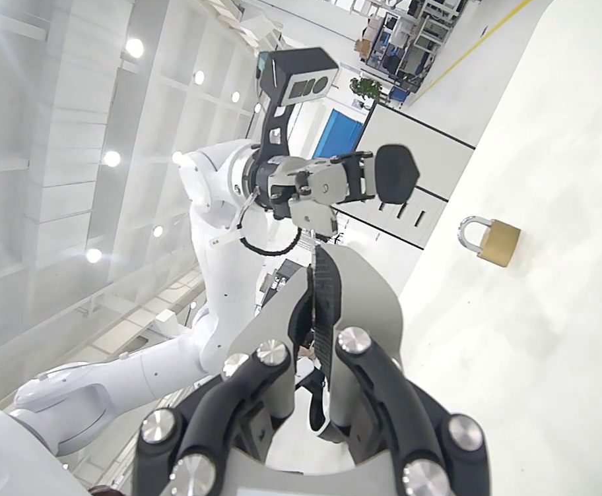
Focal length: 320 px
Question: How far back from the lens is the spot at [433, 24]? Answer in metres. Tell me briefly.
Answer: Roughly 4.66 m from the viewpoint.

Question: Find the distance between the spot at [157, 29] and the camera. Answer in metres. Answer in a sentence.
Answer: It's about 3.56 m away.

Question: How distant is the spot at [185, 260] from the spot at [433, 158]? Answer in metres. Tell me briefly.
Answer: About 5.22 m.

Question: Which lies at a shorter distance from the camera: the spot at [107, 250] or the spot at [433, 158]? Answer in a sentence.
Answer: The spot at [433, 158] sits closer.

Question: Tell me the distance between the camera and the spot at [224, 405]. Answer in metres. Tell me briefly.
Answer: 0.07 m or so.

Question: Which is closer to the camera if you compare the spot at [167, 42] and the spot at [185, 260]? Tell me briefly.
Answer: The spot at [167, 42], it seems.

